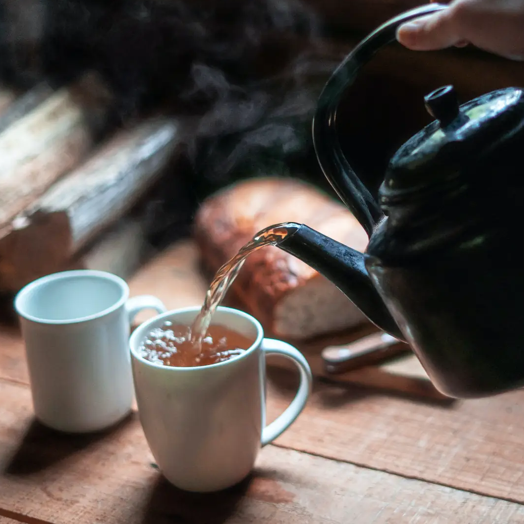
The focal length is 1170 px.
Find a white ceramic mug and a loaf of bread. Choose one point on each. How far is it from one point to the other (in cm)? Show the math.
White ceramic mug: at (210, 405), depth ≈ 77.9 cm
Loaf of bread: at (273, 266), depth ≈ 99.7 cm
Offset in the image plane ≈ 9.8 cm
Depth offset = 99.7 − 77.9 = 21.8 cm
Total distance = √(offset in the image plane² + depth offset²) = √(9.8² + 21.8²) = 23.9 cm
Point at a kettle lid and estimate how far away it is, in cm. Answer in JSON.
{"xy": [474, 142], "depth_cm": 62.5}
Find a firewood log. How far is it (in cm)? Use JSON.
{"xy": [14, 167], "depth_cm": 106.4}
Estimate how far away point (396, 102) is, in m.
1.206
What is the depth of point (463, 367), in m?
0.640
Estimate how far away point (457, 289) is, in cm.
62.2
